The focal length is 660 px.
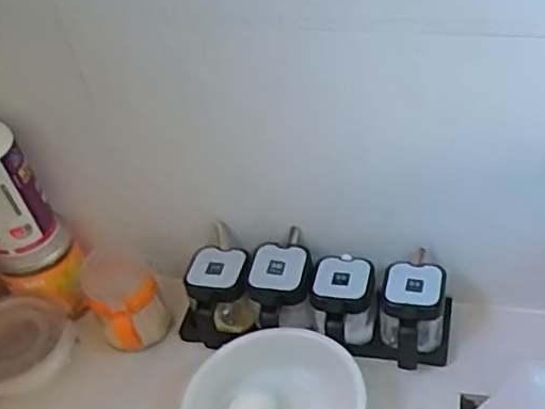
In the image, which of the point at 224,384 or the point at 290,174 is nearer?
the point at 224,384

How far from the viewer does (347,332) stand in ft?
2.499

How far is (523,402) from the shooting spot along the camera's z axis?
0.682 m

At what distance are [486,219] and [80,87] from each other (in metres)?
0.526

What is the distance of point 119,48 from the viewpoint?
31.12 inches

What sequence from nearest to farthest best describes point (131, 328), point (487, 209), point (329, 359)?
point (329, 359) → point (131, 328) → point (487, 209)

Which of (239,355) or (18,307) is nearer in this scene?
(239,355)

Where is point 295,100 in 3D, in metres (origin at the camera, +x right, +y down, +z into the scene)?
(0.034, -0.137, 0.904)

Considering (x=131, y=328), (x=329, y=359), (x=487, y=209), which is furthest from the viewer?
(x=487, y=209)

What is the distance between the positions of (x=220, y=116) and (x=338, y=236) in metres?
0.216

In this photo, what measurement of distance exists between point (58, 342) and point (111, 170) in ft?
0.694

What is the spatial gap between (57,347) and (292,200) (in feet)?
1.069

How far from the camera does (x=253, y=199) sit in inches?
32.72

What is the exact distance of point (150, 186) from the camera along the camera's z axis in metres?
0.844

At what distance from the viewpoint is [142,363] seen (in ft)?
2.760

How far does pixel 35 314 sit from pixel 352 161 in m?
0.440

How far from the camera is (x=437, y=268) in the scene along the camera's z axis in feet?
2.475

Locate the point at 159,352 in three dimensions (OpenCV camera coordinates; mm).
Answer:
(-141, 188, 844)

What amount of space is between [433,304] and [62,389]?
0.454m

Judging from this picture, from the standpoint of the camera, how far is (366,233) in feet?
2.679

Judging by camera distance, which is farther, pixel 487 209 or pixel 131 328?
pixel 487 209

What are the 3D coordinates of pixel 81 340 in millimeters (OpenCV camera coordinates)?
(-228, 165, 823)

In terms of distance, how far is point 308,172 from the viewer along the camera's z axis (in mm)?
840
